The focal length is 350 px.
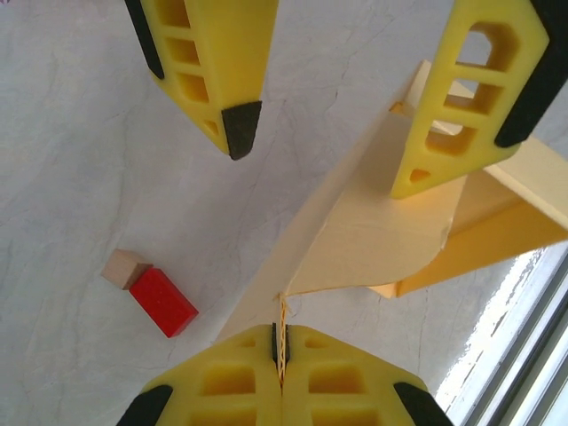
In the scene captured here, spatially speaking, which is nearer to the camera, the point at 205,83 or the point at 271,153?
the point at 205,83

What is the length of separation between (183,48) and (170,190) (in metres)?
0.282

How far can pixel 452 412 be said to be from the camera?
0.288 m

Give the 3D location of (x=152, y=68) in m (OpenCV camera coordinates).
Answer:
(-0.041, -0.047, 0.111)

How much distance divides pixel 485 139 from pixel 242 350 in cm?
7.6

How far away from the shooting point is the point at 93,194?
1.282 ft

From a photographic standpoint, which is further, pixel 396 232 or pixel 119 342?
pixel 119 342

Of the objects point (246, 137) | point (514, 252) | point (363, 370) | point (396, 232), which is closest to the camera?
point (363, 370)

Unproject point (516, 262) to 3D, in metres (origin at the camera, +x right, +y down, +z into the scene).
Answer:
(0.207, 0.042, 0.301)

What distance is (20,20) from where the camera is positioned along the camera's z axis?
0.462m

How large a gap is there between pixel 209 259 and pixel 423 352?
0.707 ft

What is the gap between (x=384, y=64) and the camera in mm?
357

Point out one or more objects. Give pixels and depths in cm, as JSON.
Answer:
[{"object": "paper box", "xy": [373, 233], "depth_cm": 10.5}]

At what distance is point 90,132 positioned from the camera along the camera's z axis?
1.338ft

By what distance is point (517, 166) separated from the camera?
0.491 ft

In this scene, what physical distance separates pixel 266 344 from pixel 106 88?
0.434 m

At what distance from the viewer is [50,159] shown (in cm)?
41.1

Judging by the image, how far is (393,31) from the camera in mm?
362
